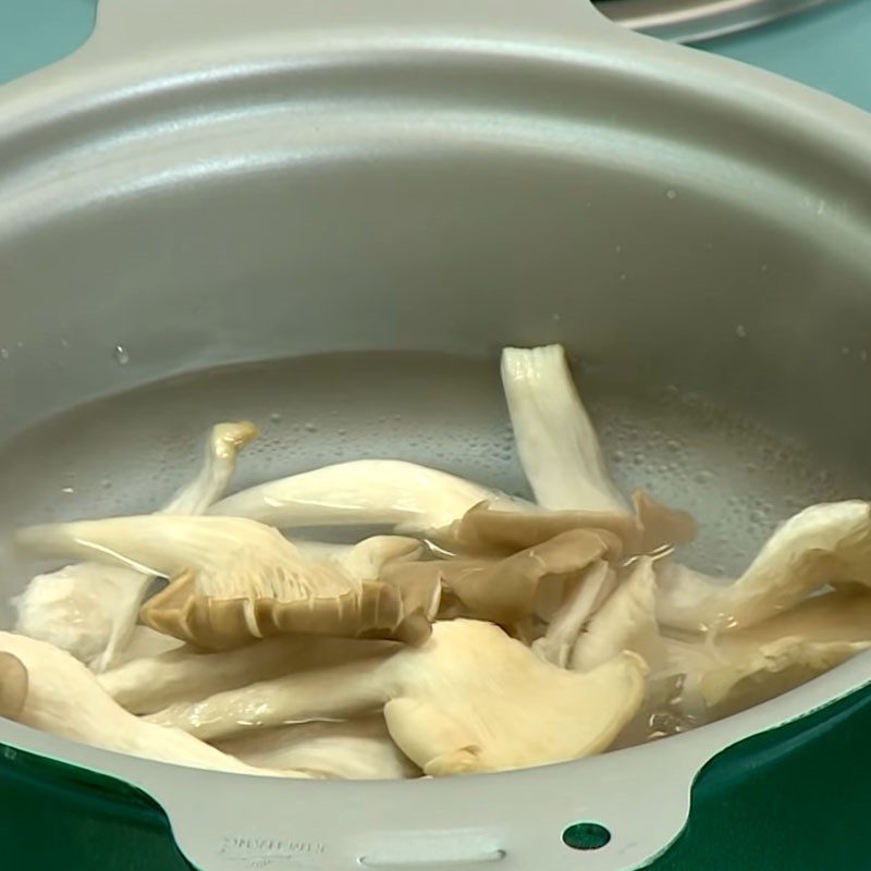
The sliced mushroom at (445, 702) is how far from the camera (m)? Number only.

0.44

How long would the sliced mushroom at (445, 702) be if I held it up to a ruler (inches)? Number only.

4

